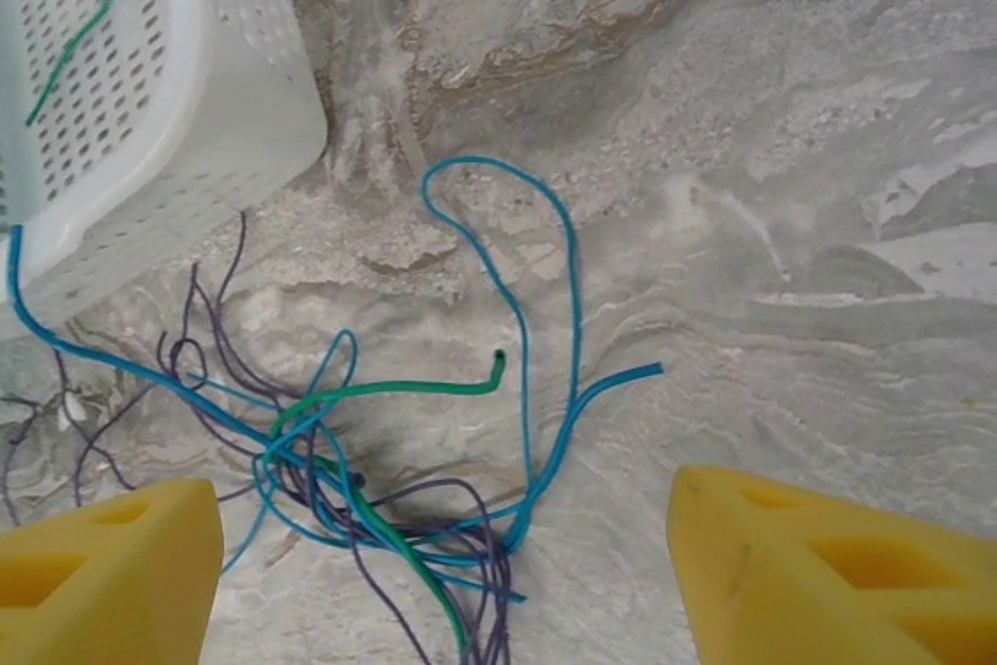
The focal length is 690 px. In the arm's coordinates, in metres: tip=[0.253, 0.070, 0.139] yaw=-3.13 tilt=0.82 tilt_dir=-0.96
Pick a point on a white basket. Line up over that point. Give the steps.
White basket: at (182, 112)
Going straight down, the gripper lands at: (667, 439)
Offset right in the picture ≈ -0.080 m
Offset up in the picture ≈ 0.081 m
Picture right, in the arm's axes = (cos(yaw), sin(yaw)) = (cos(-3.13), sin(-3.13)) = (-1.000, -0.012)
Picture up, in the arm's axes = (-sin(yaw), cos(yaw)) = (0.012, -1.000)
Move = offset right × picture right + offset up × picture up = -0.080 × (-1.000, -0.012) + 0.081 × (0.012, -1.000) = (0.081, -0.080) m
Goal = tip + move = (0.253, 0.070) + (0.081, -0.080) = (0.334, -0.010) m
Distance to move = √(0.081² + (-0.080)²) = 0.114 m
Lined up already (within 0.02 m)? 0.114 ≥ 0.02, so no
